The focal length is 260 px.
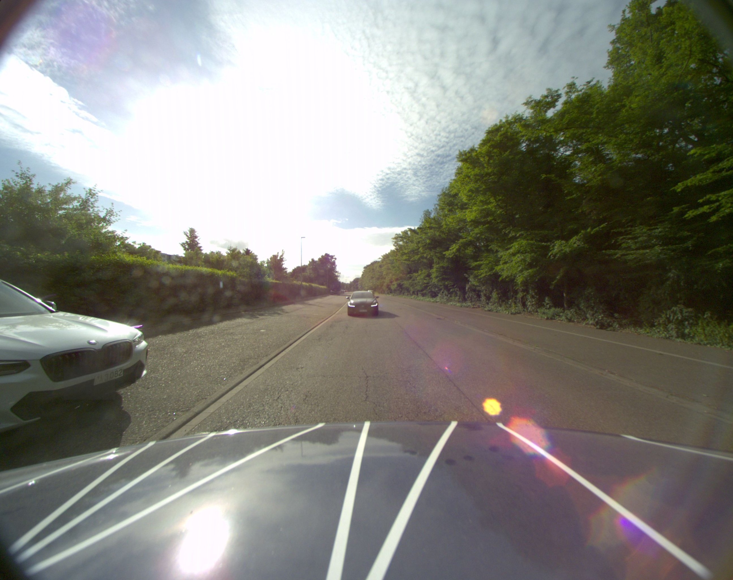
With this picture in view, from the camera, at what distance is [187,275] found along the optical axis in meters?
12.5

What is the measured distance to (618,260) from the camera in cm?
1105

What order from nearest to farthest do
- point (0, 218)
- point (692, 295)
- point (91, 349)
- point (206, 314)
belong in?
point (91, 349) < point (692, 295) < point (0, 218) < point (206, 314)

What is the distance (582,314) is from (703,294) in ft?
11.5

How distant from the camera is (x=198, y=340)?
7846 millimetres

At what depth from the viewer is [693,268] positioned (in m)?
7.84

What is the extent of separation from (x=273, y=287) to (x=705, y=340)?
86.7 feet

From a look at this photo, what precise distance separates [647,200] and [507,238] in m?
5.77

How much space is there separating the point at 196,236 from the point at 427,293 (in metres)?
49.3

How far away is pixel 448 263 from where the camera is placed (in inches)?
1132

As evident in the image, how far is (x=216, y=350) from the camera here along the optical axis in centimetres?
678

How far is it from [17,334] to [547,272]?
51.0 feet

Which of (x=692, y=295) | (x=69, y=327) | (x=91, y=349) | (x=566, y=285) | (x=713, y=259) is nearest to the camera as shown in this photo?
(x=91, y=349)

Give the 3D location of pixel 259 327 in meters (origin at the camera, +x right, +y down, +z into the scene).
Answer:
(-4.53, 1.43, 10.71)

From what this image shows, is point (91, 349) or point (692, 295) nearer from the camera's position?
point (91, 349)

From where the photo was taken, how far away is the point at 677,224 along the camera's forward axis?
817 cm

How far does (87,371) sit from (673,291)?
46.5 feet

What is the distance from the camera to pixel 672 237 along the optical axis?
913cm

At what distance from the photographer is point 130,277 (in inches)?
378

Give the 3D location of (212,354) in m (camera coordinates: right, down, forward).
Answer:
(-3.88, 1.53, 6.42)

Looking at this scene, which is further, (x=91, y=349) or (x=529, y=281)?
(x=529, y=281)

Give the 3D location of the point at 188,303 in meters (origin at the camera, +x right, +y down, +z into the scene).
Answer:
(-8.83, 0.51, 12.66)

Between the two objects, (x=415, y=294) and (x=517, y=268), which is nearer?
(x=517, y=268)
